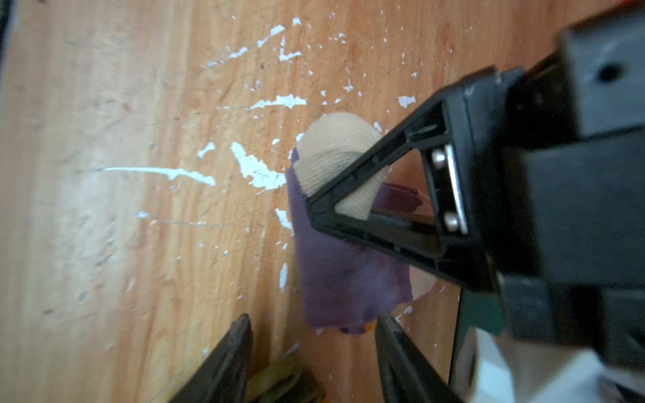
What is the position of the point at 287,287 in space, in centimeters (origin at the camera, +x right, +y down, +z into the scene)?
(-1.8, 5.7, 14.8)

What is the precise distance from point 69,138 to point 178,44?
0.225 feet

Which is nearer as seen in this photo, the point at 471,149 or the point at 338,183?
the point at 471,149

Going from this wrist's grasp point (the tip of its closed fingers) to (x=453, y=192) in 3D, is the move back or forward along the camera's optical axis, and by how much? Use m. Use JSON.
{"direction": "back", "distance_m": 0.022}

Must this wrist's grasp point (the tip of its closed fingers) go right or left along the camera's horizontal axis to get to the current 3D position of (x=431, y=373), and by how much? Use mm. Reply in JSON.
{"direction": "right", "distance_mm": 34}

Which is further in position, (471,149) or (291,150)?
(291,150)

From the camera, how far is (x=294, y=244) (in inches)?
5.91

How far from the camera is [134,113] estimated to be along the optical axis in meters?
0.116

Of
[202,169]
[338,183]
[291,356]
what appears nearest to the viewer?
[338,183]

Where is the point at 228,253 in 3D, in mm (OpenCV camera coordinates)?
(-51, 32, 134)

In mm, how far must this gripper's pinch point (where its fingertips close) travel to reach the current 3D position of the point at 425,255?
52

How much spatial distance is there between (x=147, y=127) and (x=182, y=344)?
11.0cm

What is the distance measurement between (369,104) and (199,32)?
0.120 metres

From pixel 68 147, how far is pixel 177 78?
59 millimetres

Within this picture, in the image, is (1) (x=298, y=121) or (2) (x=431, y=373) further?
(1) (x=298, y=121)

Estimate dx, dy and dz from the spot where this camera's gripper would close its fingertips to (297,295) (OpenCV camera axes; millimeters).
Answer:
(-11, 12, 56)

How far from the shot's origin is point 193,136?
12.7cm

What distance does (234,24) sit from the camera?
136 millimetres

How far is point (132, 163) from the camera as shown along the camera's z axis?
115mm

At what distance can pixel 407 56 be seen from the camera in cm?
19.3

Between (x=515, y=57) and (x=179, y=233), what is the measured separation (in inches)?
14.92

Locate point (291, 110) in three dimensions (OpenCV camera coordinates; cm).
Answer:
(-1.6, -5.2, 15.0)

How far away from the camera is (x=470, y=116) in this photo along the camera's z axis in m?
0.064

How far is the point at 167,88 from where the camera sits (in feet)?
0.399

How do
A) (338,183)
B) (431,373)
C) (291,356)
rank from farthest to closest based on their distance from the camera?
(291,356) > (338,183) > (431,373)

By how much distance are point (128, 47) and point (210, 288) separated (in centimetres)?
12.6

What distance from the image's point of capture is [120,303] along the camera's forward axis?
4.44 inches
